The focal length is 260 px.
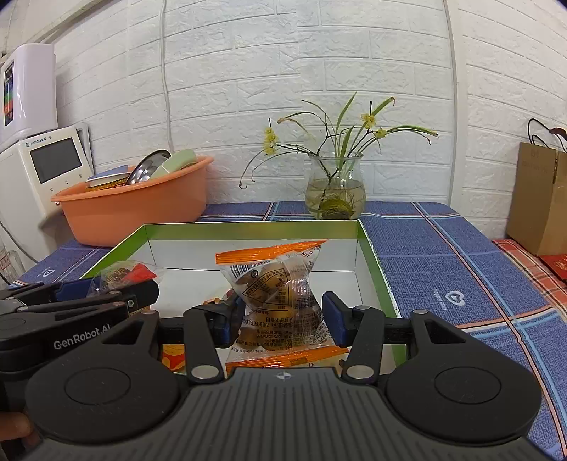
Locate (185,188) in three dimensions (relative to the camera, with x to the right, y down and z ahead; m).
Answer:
(-0.172, -0.073, 0.428)

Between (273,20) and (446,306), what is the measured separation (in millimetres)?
600

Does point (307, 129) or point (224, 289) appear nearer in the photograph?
point (224, 289)

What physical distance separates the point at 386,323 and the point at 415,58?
57.9cm

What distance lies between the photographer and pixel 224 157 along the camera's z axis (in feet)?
1.890

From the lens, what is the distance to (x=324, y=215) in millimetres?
445

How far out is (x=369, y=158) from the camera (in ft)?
1.758

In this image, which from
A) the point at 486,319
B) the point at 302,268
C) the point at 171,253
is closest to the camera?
the point at 302,268

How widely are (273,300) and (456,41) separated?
0.646 metres

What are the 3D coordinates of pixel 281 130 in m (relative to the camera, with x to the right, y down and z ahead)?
(-0.008, -0.213, 0.536)

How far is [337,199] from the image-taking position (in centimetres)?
43.7

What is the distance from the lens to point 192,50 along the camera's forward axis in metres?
0.476

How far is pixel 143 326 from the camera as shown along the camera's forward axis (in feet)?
0.247

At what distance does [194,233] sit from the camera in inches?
12.45

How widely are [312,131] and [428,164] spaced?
272 millimetres

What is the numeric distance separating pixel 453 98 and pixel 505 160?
0.213 meters

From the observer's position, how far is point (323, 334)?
12.2 cm

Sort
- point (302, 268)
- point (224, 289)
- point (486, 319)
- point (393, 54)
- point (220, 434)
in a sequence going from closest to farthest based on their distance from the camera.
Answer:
point (220, 434)
point (302, 268)
point (486, 319)
point (224, 289)
point (393, 54)

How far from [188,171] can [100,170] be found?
1.496 ft

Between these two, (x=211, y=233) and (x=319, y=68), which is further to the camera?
(x=319, y=68)

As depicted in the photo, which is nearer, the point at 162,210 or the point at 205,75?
the point at 162,210

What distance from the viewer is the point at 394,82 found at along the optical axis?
0.459m

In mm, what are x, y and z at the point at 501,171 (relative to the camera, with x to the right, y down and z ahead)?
(542, -150, 486)
